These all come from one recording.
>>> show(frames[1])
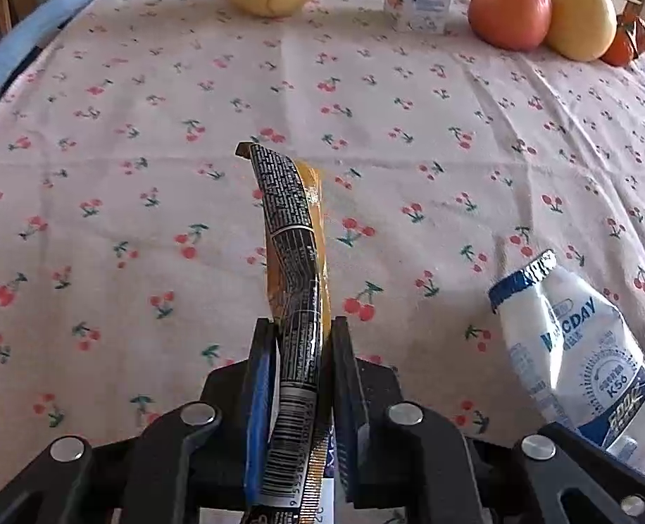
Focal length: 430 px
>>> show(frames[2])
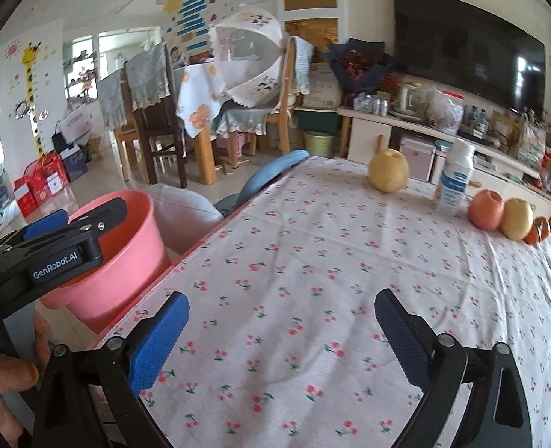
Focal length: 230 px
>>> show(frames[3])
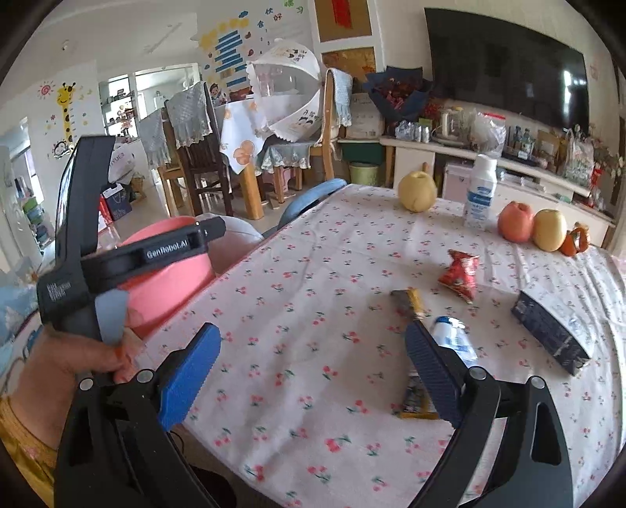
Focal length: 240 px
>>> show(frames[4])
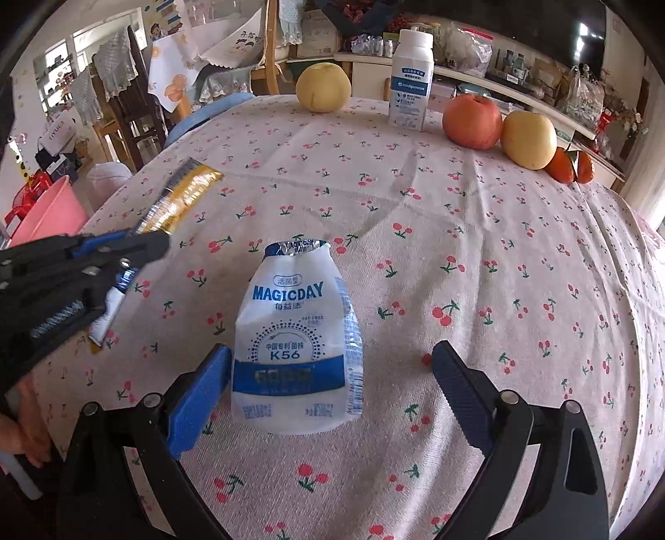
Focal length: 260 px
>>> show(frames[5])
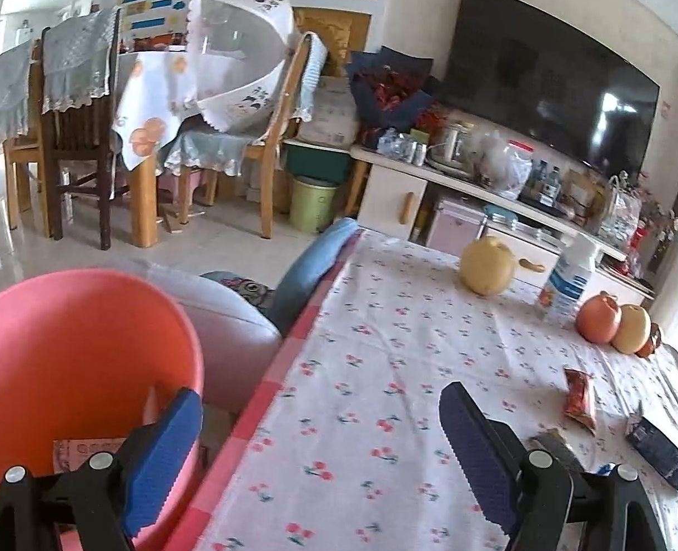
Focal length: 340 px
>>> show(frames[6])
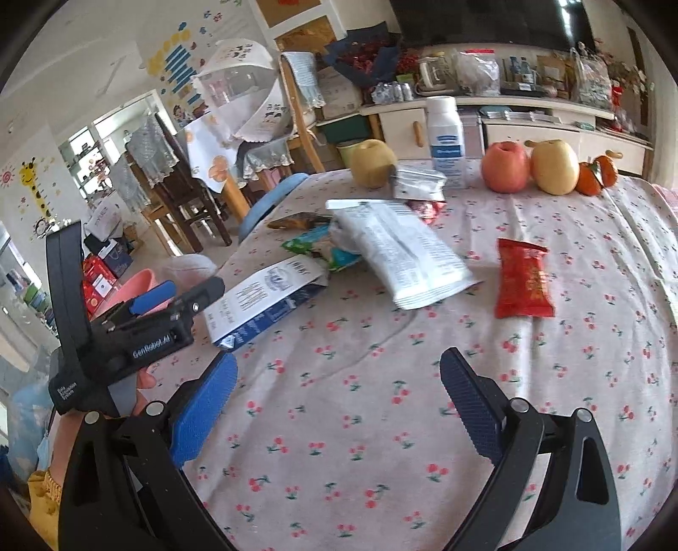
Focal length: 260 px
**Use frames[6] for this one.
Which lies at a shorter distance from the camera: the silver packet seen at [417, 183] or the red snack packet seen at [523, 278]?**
Looking at the silver packet seen at [417, 183] and the red snack packet seen at [523, 278], what sits nearer the lens is the red snack packet.

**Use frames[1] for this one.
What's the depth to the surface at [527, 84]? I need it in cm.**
The camera's distance to the surface at [527, 84] comes out to 28.4 cm.

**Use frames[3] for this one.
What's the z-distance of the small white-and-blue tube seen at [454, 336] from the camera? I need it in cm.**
The range from the camera to the small white-and-blue tube seen at [454, 336] is 18.3 cm.

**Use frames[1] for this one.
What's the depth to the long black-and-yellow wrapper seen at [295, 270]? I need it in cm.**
The camera's distance to the long black-and-yellow wrapper seen at [295, 270] comes out to 11.7 cm.

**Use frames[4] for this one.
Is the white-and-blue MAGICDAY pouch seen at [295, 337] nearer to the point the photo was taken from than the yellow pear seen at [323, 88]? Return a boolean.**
true

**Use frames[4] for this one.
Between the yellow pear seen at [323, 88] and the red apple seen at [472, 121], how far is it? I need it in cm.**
The estimated distance from the yellow pear seen at [323, 88] to the red apple seen at [472, 121] is 19.3 cm.

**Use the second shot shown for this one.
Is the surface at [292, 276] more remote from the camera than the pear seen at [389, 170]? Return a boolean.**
false

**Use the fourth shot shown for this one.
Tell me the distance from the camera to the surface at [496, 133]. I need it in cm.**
Along the camera's viewing axis, the surface at [496, 133] is 22.0 cm out.

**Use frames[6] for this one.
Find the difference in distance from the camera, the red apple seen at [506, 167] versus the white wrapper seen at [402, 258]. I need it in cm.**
The red apple seen at [506, 167] is more remote from the camera than the white wrapper seen at [402, 258] by 5.7 cm.

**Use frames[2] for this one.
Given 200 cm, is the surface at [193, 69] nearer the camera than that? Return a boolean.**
true

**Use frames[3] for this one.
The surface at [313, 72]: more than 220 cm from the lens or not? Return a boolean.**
false

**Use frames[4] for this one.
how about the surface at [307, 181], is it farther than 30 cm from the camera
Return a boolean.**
false

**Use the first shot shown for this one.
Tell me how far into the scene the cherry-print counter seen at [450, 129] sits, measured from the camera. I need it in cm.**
In camera coordinates, the cherry-print counter seen at [450, 129] has a depth of 23.7 cm.

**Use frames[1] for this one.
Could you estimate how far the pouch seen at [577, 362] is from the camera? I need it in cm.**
The pouch seen at [577, 362] appears at a camera distance of 13.5 cm.

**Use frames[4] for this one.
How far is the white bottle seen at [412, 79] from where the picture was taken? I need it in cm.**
The white bottle seen at [412, 79] sits 22.1 cm from the camera.

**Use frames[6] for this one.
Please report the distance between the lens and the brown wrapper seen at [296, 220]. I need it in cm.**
Relative to the camera, the brown wrapper seen at [296, 220] sits at a depth of 36.8 cm.

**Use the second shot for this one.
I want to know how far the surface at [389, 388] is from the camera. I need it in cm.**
The surface at [389, 388] appears at a camera distance of 13.6 cm.

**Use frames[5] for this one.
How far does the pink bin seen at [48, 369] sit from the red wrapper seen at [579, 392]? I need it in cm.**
The red wrapper seen at [579, 392] and the pink bin seen at [48, 369] are 49.3 cm apart.

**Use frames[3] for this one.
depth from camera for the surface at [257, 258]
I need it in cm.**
The surface at [257, 258] is at a depth of 35.1 cm.

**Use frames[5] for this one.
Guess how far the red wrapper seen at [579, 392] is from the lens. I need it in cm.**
The distance between the lens and the red wrapper seen at [579, 392] is 26.4 cm.

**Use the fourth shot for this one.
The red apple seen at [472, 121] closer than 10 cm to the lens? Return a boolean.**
false

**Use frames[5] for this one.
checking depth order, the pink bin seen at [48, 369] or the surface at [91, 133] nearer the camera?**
Depth-wise, of the pink bin seen at [48, 369] and the surface at [91, 133], the nearer is the pink bin seen at [48, 369].

